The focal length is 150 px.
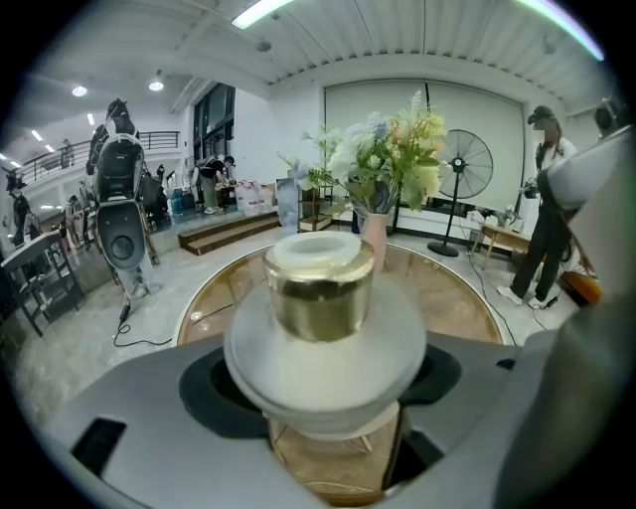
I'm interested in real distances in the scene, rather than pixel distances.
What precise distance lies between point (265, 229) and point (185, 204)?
4.684 m

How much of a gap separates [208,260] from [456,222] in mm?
3116

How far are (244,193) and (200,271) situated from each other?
69.03 inches

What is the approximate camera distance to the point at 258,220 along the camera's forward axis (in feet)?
8.033

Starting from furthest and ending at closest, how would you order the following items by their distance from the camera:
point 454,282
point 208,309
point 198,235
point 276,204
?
1. point 276,204
2. point 198,235
3. point 454,282
4. point 208,309

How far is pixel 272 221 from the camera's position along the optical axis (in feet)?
8.021

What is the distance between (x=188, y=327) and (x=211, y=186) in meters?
3.204

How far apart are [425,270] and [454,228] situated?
7.068ft

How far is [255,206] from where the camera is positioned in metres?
2.461

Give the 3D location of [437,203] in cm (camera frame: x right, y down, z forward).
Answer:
(176.9, -75.4, 182.2)

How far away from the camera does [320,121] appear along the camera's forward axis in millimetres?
2060

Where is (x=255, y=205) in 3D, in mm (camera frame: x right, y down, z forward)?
(-1098, -858, 2460)

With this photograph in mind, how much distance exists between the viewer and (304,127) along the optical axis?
2164mm

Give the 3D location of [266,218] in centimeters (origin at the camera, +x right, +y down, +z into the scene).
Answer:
(-93.3, -64.9, 259.8)

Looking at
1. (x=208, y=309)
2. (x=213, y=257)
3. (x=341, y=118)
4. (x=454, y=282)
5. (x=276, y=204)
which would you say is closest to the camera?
(x=208, y=309)

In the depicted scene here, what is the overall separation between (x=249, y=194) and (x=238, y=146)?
5.936ft

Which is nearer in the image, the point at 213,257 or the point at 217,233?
the point at 213,257

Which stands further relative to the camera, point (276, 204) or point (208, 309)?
point (276, 204)

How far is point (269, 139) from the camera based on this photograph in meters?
2.511

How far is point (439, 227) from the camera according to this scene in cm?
182.2

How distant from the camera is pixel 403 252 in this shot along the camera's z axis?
0.432 meters

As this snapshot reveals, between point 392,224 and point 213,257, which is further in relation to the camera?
point 392,224

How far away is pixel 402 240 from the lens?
189.7cm
